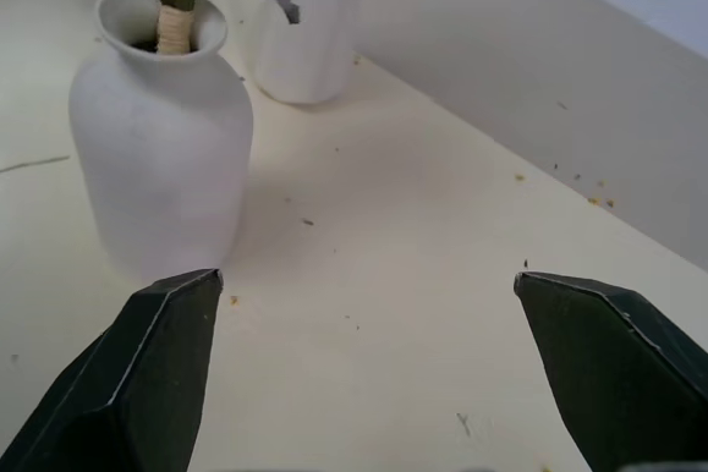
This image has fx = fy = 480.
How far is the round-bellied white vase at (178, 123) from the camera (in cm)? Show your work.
Real span ≈ 7.3 cm
Edges: (76, 144), (251, 109)
Span in pixels = √((251 - 76)² + (144 - 109)²) = 178 px
Distance = focal length × real span / span in pixels = 480 × 7.3 / 178 = 19.7 cm
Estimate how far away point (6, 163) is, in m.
0.28
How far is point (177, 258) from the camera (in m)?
0.25
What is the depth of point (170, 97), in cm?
19.0
